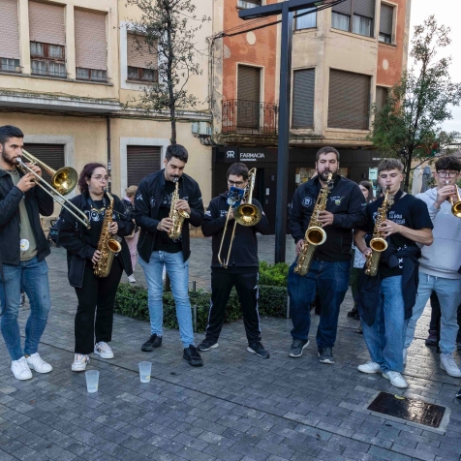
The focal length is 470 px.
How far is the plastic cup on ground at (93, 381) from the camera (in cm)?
428.5
